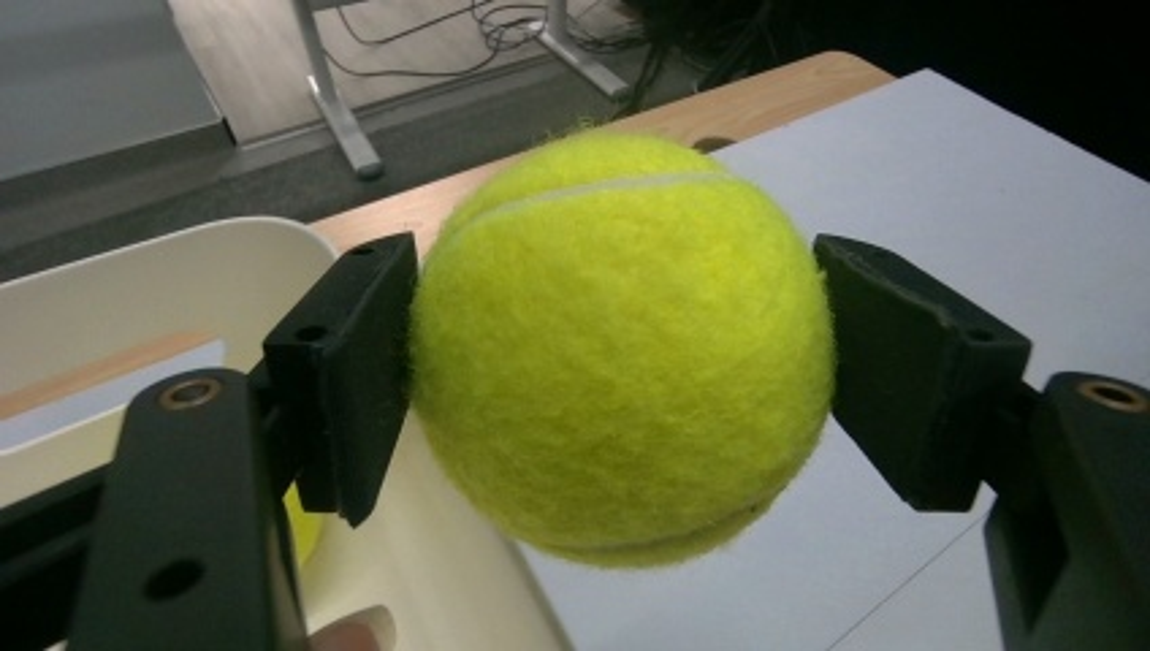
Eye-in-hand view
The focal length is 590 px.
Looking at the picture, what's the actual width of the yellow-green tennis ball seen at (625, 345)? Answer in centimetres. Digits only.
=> 5.3
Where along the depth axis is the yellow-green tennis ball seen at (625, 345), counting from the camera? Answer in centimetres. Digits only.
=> 6.0
